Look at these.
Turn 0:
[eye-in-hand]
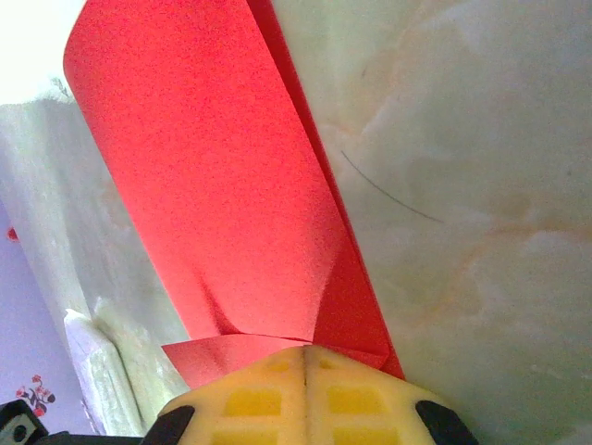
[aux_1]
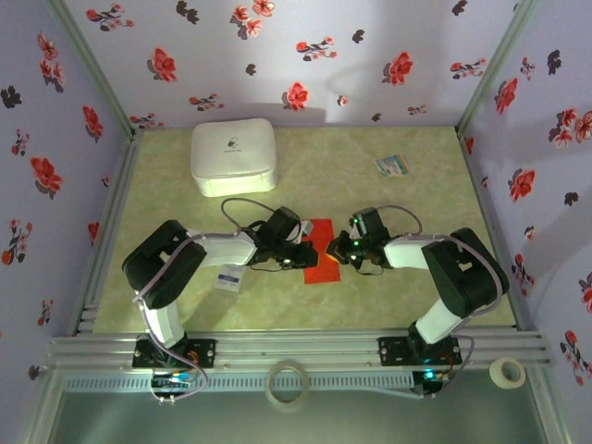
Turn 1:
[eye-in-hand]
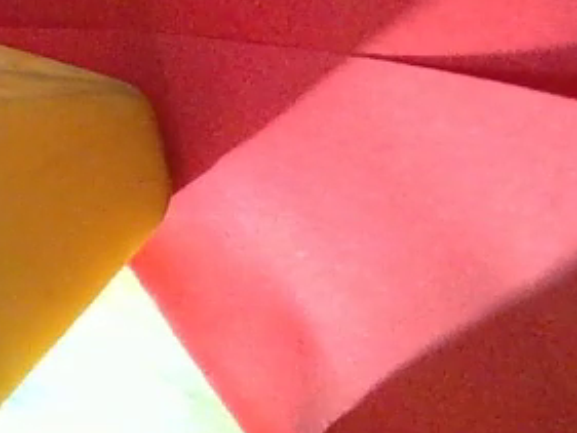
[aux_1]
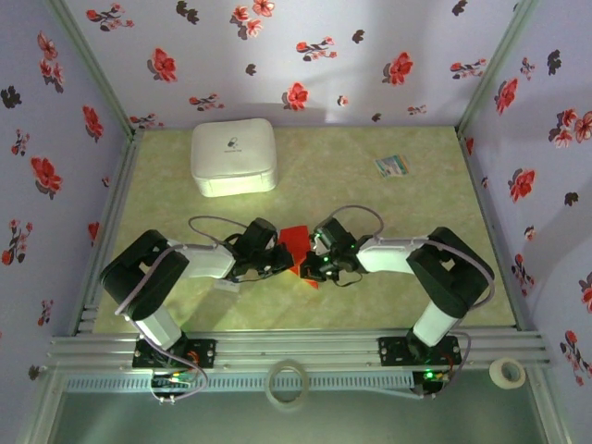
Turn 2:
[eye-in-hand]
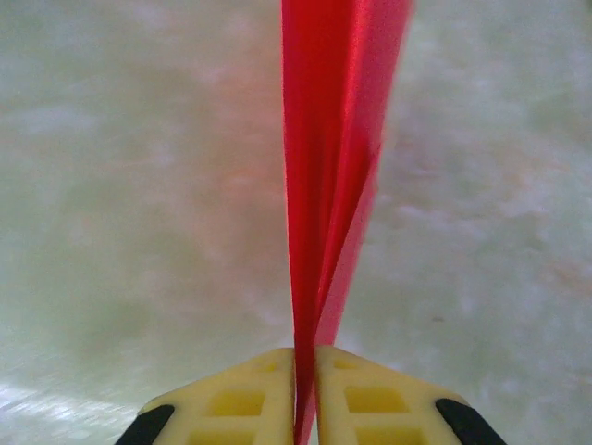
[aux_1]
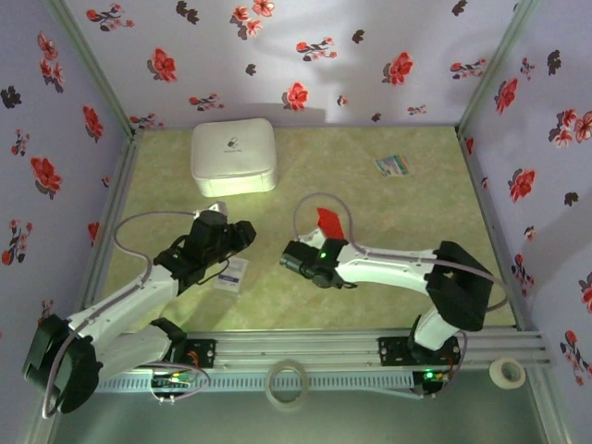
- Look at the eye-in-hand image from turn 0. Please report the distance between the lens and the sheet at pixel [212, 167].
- Roughly 94 millimeters.
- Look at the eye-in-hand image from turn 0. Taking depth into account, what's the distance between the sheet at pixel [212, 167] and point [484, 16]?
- Roughly 69 millimeters.
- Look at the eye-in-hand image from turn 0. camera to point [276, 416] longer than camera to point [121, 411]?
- No.
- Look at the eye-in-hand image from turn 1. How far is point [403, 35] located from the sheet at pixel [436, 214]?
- Roughly 16 millimeters.
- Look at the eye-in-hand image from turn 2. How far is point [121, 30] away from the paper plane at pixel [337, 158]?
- Roughly 106 millimeters.
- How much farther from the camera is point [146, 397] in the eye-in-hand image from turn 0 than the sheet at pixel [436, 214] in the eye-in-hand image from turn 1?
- 180 millimeters.
